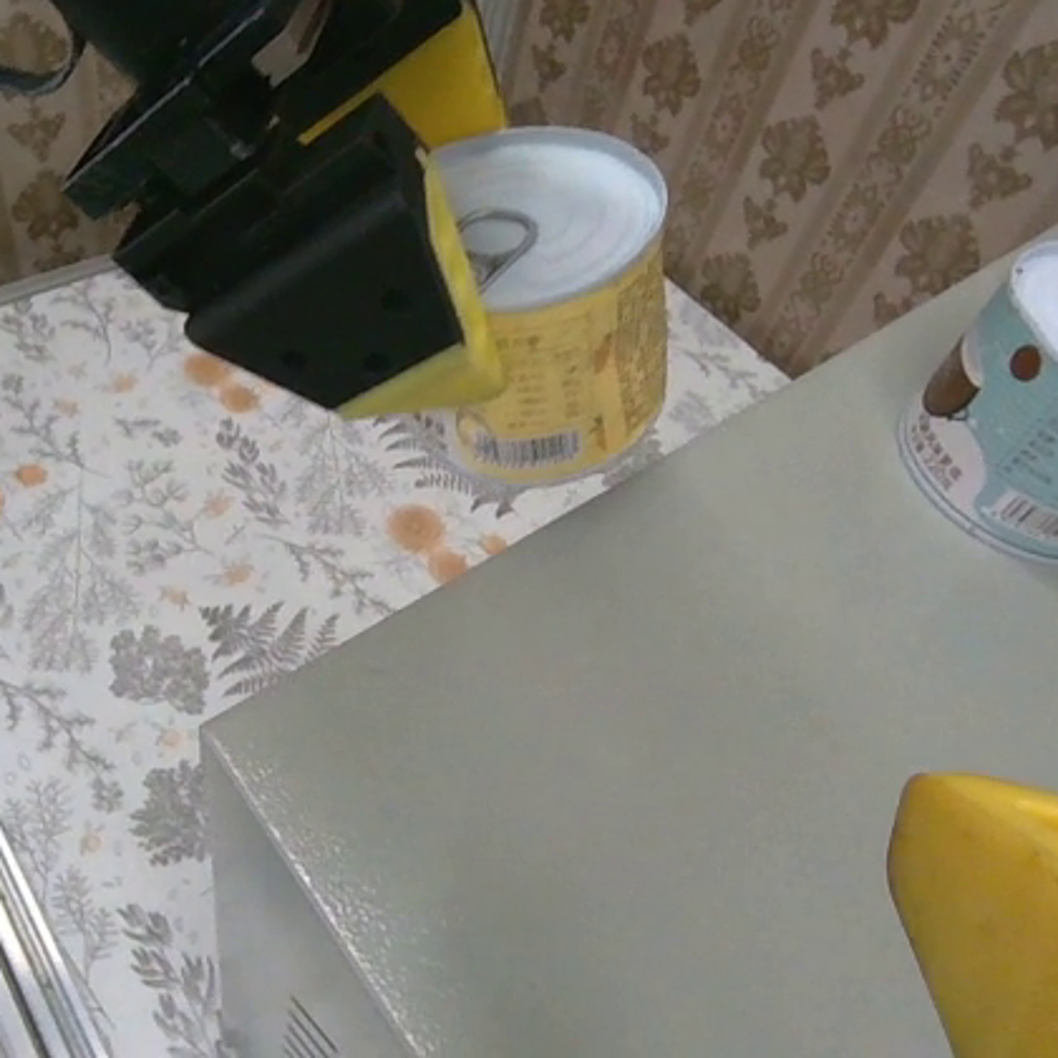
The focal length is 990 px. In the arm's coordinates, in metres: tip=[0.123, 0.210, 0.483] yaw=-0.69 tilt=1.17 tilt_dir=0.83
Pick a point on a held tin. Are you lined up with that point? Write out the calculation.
Held tin: pixel (550, 318)
Spot straight below the gripper: below the image
Error right in the image ≈ 0.040 m
Error up in the image ≈ 0.133 m
Image right, in the arm's axes = (cos(yaw), sin(yaw)) = (cos(-0.69), sin(-0.69)) = (0.771, -0.637)
Image up, in the arm's axes = (-sin(yaw), cos(yaw)) = (0.637, 0.771)
Move = error right · image right + error up · image up = 0.040 · (0.771, -0.637) + 0.133 · (0.637, 0.771) = (0.116, 0.077) m
Target = tip + move = (0.123, 0.210) + (0.116, 0.077) = (0.239, 0.287) m
Distance to move = √(0.116² + 0.077²) = 0.139 m
Lined up (within 0.02 m)? 0.139 ≥ 0.02, so no
